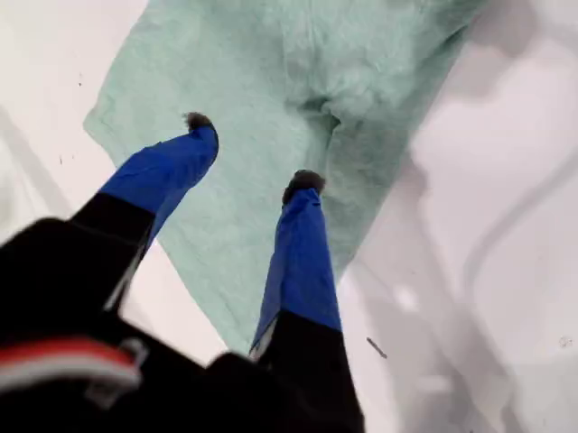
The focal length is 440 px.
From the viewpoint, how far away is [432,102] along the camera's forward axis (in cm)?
23.6

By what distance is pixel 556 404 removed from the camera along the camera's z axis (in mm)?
241

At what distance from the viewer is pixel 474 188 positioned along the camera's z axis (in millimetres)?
236

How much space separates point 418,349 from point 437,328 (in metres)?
0.019

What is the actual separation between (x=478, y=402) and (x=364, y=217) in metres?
0.126

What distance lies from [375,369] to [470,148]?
0.492ft

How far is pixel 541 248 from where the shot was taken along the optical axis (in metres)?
0.229

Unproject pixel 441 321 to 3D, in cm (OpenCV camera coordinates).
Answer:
(9.1, 6.2, 26.1)

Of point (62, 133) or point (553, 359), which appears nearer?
point (553, 359)

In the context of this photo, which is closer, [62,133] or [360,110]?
[360,110]

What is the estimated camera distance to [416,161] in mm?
246

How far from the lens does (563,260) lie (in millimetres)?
225

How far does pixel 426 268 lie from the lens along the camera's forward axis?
25.8 centimetres

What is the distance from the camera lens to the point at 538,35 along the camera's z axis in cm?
20.9

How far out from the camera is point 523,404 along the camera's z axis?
0.820 ft

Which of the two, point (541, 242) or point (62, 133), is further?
point (62, 133)

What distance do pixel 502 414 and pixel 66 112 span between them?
0.416 m

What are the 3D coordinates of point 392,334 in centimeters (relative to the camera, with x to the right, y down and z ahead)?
(6.6, 7.3, 27.7)

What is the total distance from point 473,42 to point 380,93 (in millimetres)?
50

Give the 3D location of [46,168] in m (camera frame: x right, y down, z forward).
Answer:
(-0.237, -0.048, 0.441)

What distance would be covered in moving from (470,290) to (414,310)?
3.6cm
